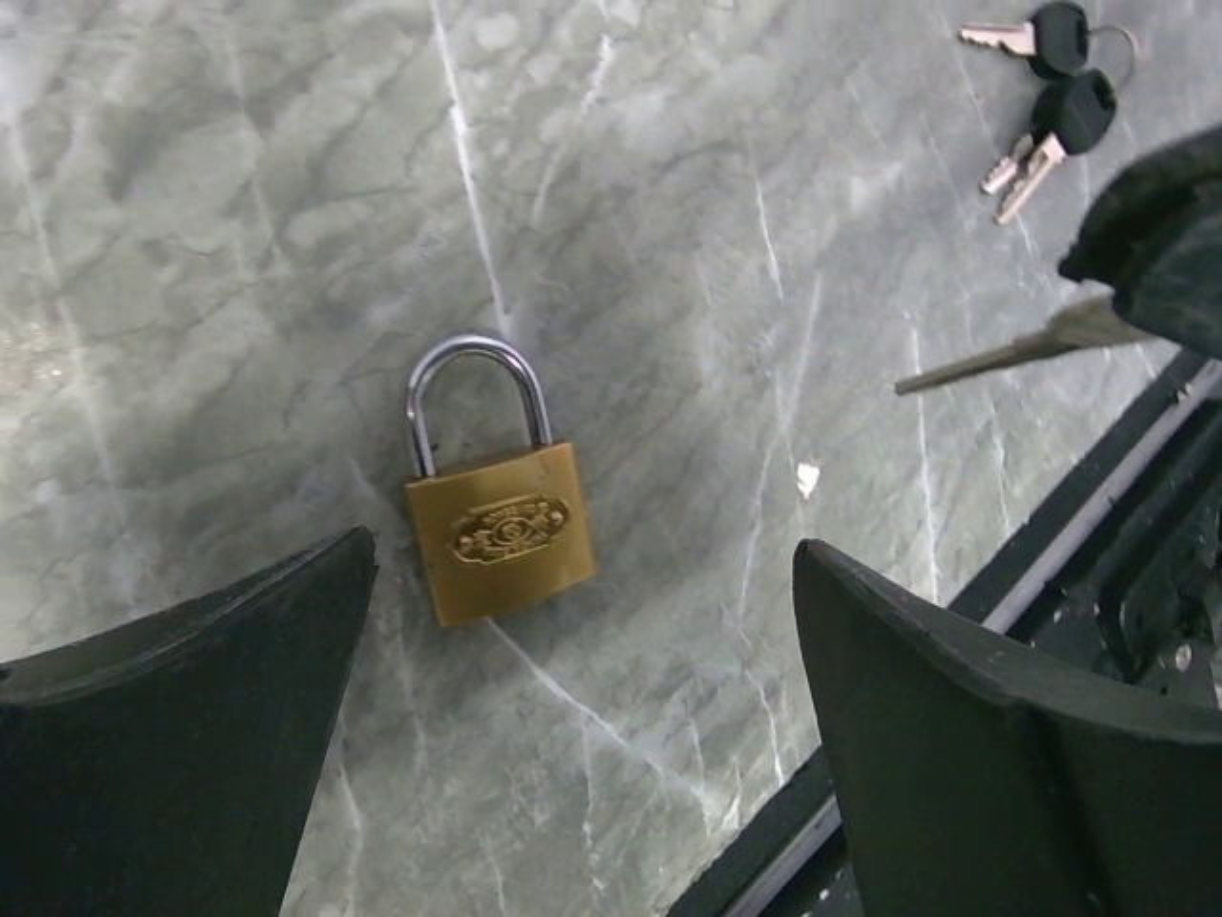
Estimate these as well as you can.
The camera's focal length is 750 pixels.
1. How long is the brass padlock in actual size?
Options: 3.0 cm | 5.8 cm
5.8 cm
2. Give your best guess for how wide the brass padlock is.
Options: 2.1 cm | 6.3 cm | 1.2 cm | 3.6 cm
3.6 cm
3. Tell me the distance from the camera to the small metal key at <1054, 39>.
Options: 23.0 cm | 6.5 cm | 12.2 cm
23.0 cm
